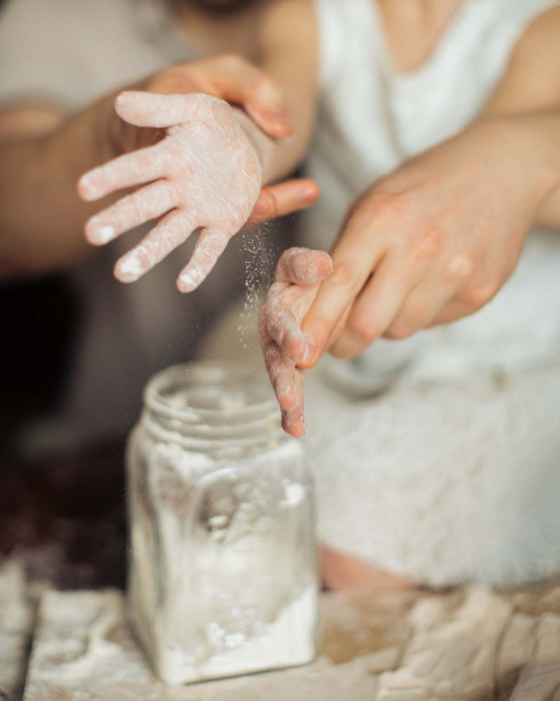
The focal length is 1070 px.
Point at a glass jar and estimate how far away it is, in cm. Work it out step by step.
Location: (219, 528)
Edges: (205, 363), (230, 674)
Size in the image = sqrt((230 - 205)^2 + (674 - 363)^2) = 312 px
Real size ≈ 16.0 cm
Depth = focal length * real size / size in the image = 1070 * 16.0 / 312 = 54.9 cm
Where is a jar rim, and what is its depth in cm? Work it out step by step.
Location: (209, 380)
Edges: (145, 390), (272, 394)
Size in the image = sqrt((272 - 145)^2 + (394 - 390)^2) = 127 px
Real size ≈ 6.8 cm
Depth = focal length * real size / size in the image = 1070 * 6.8 / 127 = 57.3 cm
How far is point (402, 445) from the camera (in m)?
0.75
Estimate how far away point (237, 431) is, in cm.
54.7
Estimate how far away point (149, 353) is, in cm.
51.3
